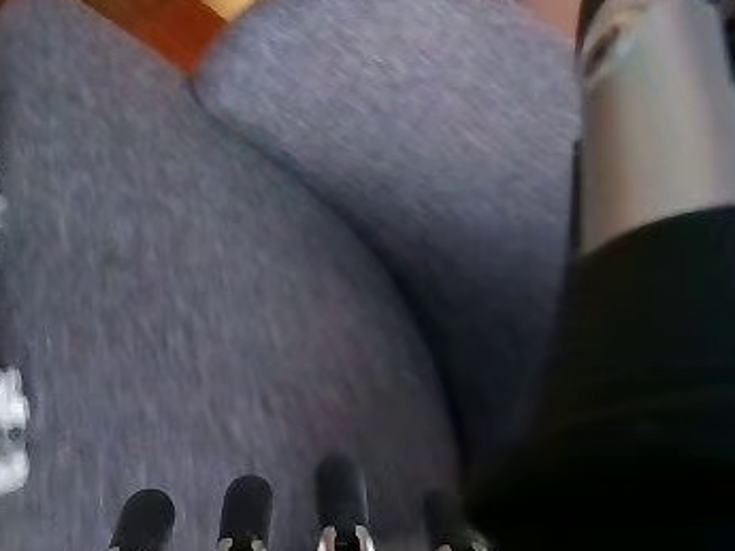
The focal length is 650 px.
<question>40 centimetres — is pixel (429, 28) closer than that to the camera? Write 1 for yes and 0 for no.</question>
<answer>0</answer>
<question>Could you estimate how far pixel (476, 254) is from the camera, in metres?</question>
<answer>0.894 metres</answer>
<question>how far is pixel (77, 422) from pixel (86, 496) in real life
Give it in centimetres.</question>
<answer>4.8 centimetres</answer>
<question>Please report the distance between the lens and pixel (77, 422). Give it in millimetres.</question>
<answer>388 millimetres</answer>
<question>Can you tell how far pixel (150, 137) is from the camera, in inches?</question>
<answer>23.6 inches</answer>
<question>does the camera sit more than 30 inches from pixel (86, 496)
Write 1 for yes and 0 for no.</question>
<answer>0</answer>
